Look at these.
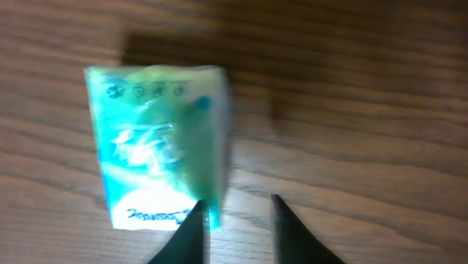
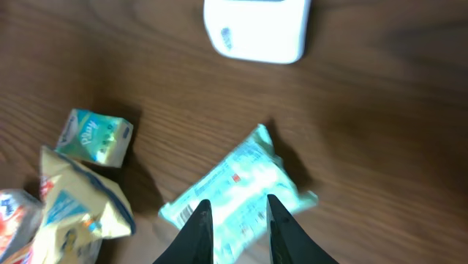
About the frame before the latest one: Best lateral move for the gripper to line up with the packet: left.
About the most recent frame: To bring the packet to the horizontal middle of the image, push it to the right.
